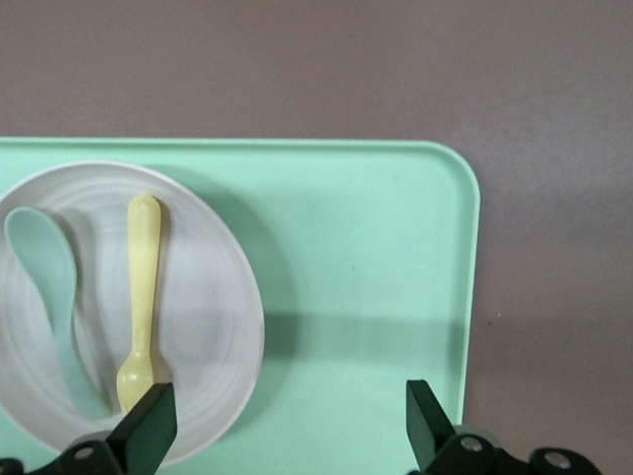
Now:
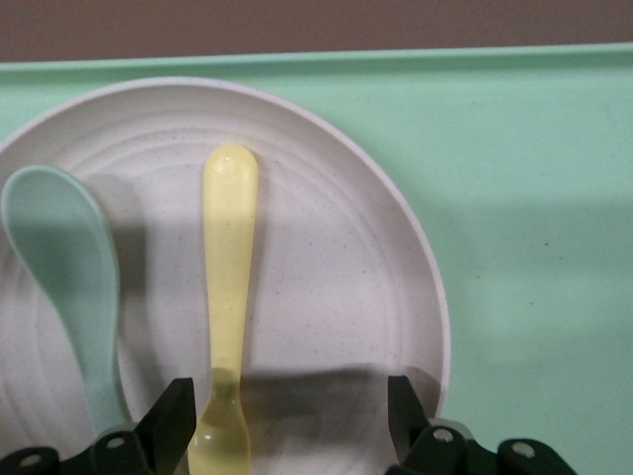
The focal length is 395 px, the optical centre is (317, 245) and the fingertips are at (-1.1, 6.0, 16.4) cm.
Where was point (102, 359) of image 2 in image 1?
[64, 324]
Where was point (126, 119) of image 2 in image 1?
[78, 178]
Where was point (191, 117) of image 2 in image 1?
[118, 177]
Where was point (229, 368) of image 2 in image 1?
[143, 334]
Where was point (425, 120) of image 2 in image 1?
[273, 181]
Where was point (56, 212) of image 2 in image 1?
[37, 236]
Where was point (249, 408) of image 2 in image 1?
[155, 355]
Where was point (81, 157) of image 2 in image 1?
[53, 198]
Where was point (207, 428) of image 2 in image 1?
[130, 371]
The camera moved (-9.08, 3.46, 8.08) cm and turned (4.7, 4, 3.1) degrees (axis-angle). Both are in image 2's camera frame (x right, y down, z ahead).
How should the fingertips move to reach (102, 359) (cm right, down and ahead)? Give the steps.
Same point in image 1: (64, 324)
Lens distortion: small
Corrected for the turn = (64, 324) rotated by (-4.7, -4, -3.1) degrees = (23, 379)
Shift in x = 23 − 102 = -79 px
Pixels from centre = 23 − 317 = -294 px
Depth = (focal length × move right − pixels from centre × move ahead) / shift = (395 × (-9.08) − (-294) × 8.08) / (-79) = (-3586.6 − (-2375.52)) / (-79) = -1211.08 / (-79) = 15.3 cm
Right of the camera = (x − centre x) × depth / focal length = (102 − 317) × 15.3 / 395 = -8.3 cm
Down from the camera = (y − centre y) × depth / focal length = (359 − 245) × 15.3 / 395 = 4.4 cm
From the fingertips = (right, down, depth) − fingertips = (-8.3, 4.4, 15.3) − (-1.1, 6.0, 16.4) = (-7.2, -1.6, -1.1) cm
Between the fingers? no
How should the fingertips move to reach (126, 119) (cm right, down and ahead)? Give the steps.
Same point in image 1: (78, 178)
Lens distortion: small
Corrected for the turn = (78, 178) rotated by (-4.7, -4, -3.1) degrees = (39, 223)
Shift in y = 223 − 119 = 104 px
Pixels from centre = 223 − 245 = -22 px
Depth = (focal length × move down − pixels from centre × move ahead) / shift = (395 × 3.46 − (-22) × 8.08) / 104 = (1366.7 − (-177.76)) / 104 = 1544.46 / 104 = 14.9 cm
Right of the camera = (x − centre x) × depth / focal length = (126 − 317) × 14.9 / 395 = -7.2 cm
Down from the camera = (y − centre y) × depth / focal length = (119 − 245) × 14.9 / 395 = -4.8 cm
From the fingertips = (right, down, depth) − fingertips = (-7.2, -4.8, 14.9) − (-1.1, 6.0, 16.4) = (-6.1, -10.8, -1.5) cm
Between the fingers? no
